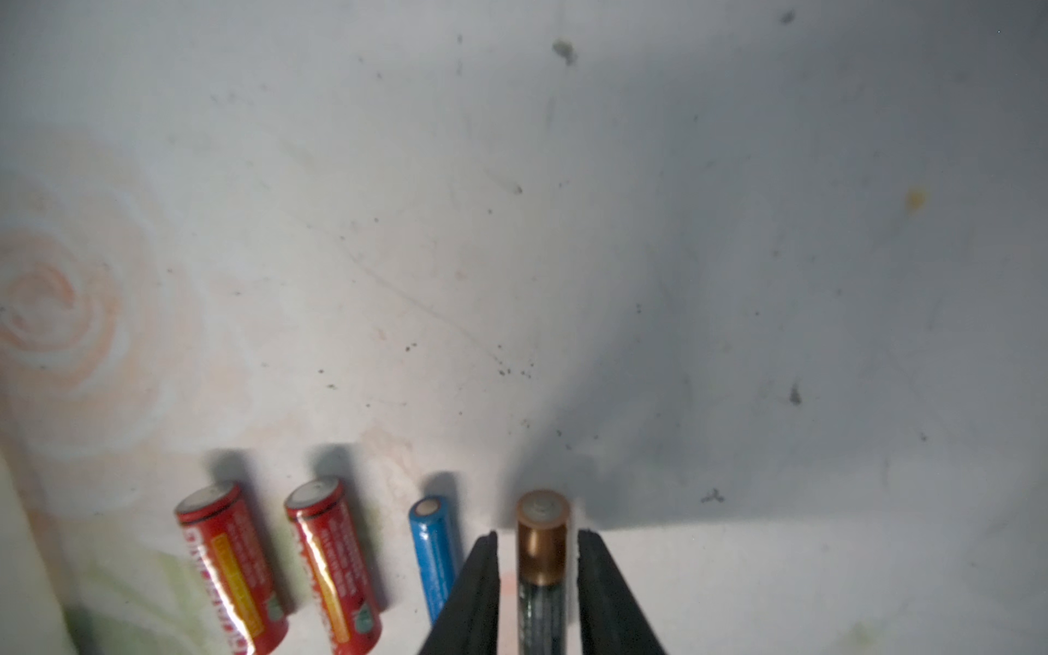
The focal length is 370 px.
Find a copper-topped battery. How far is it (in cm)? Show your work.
Location: (543, 510)
Edge pixels: (517, 537), (566, 537)
Size in pixels = 566 - 517 = 49 px
True size ~ 1.2 cm
Distance = focal length * true size / size in pixels = 370 * 1.2 / 49 = 9.1 cm
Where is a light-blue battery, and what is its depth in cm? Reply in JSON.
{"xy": [427, 517], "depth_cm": 9.6}
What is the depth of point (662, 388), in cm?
9.3
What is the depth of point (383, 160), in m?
0.08
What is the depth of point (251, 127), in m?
0.08
